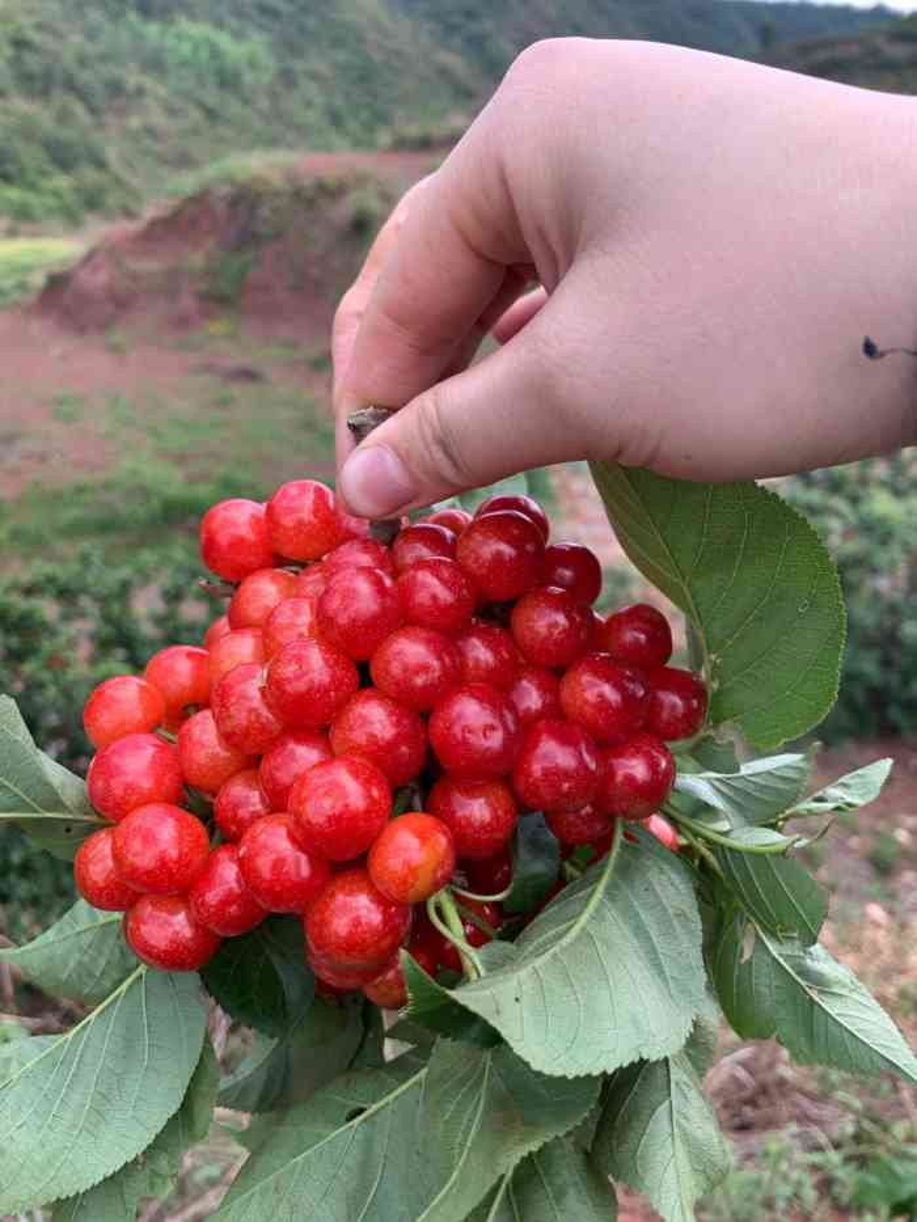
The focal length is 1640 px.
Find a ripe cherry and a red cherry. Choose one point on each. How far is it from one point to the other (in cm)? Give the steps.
Ripe cherry: pixel (134, 776), depth ≈ 28.5 cm
Red cherry: pixel (339, 807), depth ≈ 26.4 cm
Offset in the image plane ≈ 3.7 cm
Depth offset = 28.5 - 26.4 = 2.1 cm
Straight-line distance = √(offset in the image plane² + depth offset²) = √(3.7² + 2.1²) = 4.3 cm
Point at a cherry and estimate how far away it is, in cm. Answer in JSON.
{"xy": [354, 924], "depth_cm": 26.8}
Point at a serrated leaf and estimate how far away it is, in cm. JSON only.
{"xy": [739, 593], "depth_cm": 29.5}
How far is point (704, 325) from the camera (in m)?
0.286
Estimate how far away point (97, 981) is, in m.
0.314
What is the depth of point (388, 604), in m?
0.282
